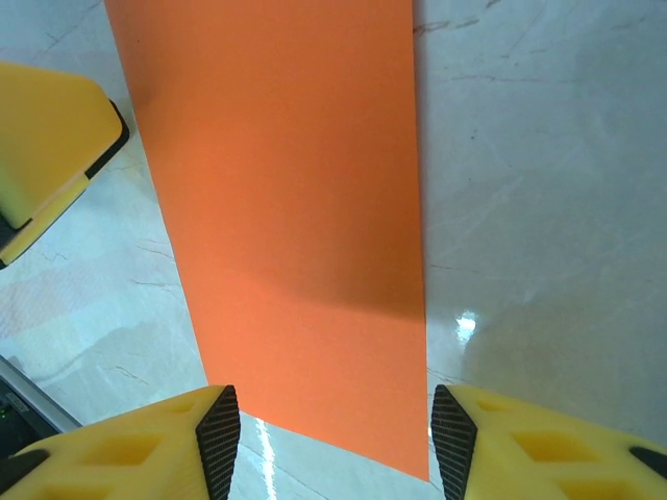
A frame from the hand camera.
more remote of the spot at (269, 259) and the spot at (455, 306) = spot at (269, 259)
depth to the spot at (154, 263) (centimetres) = 17
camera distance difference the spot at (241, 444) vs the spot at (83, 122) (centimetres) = 8
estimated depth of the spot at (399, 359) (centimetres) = 11
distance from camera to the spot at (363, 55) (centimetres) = 9
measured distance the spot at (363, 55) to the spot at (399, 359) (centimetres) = 7
